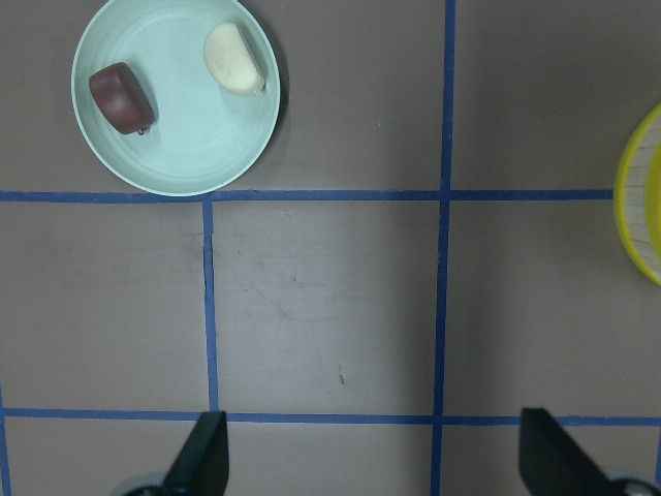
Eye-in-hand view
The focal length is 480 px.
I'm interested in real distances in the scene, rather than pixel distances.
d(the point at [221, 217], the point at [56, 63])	22.3 centimetres.
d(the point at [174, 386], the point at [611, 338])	46.3 centimetres.
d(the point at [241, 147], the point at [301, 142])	5.9 centimetres.
